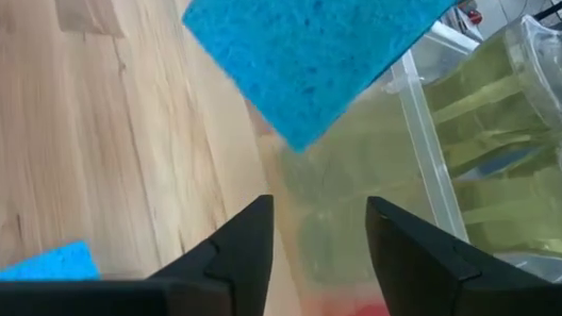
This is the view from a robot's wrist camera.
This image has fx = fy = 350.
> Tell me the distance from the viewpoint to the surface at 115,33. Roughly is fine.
0.24 m.
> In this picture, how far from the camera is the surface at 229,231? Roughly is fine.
0.08 m.
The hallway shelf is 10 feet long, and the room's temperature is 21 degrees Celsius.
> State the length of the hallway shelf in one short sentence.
The hallway shelf is 10 feet long.
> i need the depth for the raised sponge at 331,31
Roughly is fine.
0.10 m.
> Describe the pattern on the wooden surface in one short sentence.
The wood has light and darker brown grain streaks running along its planks.
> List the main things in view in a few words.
Blue cloth-like pieces, clear plastic containers, wooden surface, black gripper fingers
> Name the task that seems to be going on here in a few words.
Moving blue sponge-like cloths
